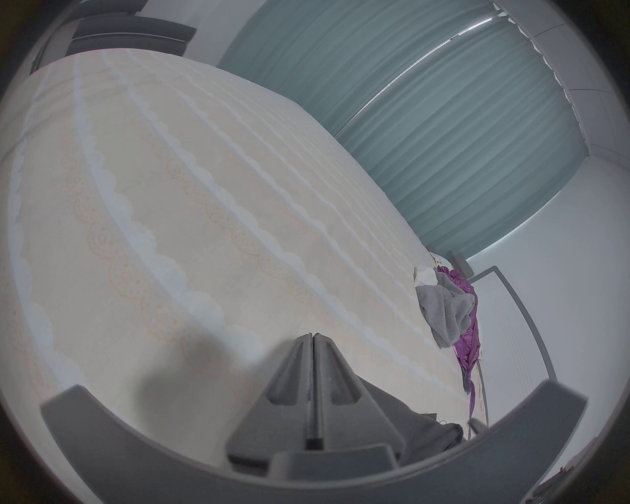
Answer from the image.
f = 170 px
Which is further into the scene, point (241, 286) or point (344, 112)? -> Point (344, 112)
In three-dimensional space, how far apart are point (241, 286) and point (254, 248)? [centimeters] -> About 3.4 centimeters
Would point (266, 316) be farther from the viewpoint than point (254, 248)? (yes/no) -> No
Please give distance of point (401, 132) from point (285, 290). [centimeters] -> About 152.4 centimeters
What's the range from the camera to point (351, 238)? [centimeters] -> About 25.6 centimeters
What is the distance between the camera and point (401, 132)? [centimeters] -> About 107.1 centimeters
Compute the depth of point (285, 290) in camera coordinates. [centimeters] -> About 12.6 centimeters
